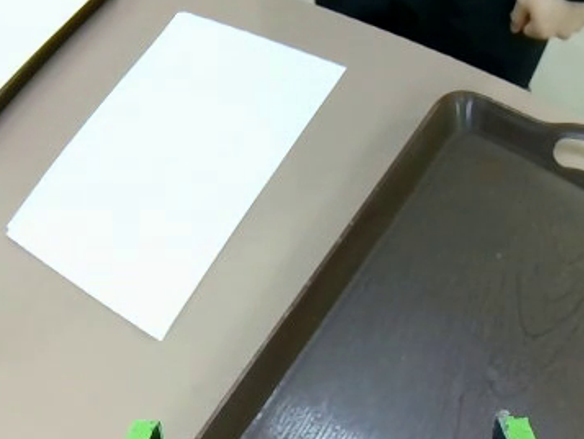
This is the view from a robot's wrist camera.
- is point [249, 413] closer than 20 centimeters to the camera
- no
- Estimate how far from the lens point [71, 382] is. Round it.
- 0.45 meters
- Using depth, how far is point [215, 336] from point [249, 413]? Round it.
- 0.07 meters
